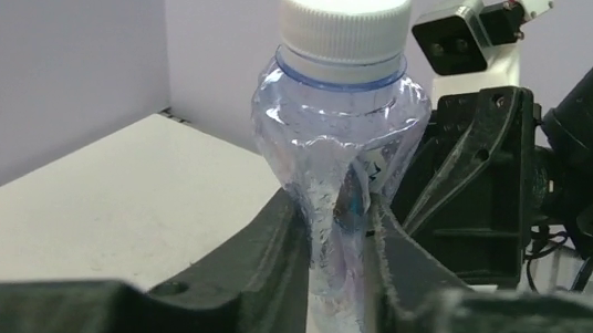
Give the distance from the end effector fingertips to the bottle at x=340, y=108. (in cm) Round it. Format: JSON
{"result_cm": 4}
